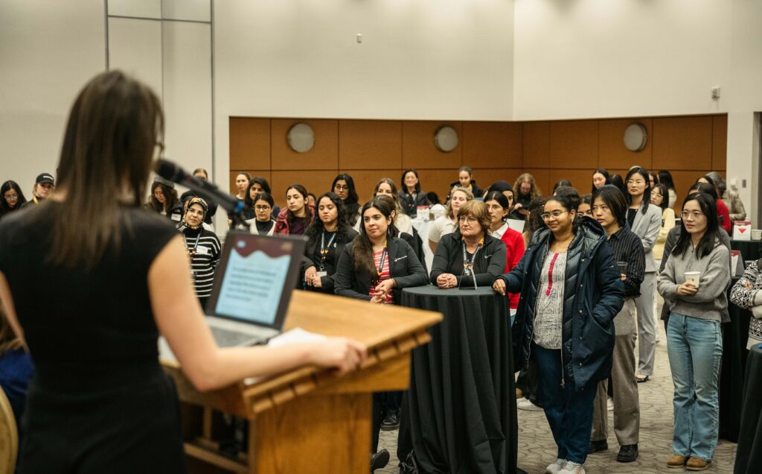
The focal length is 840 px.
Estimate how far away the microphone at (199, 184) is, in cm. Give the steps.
Edges: (155, 163), (243, 210)
True span across the view ~ 24.8 cm
Span in the image = sqrt((243 - 155)**2 + (210 - 163)**2) = 100 px
Distance from the camera = focal length * true span / span in the image = 840 * 24.8 / 100 = 208.3 cm
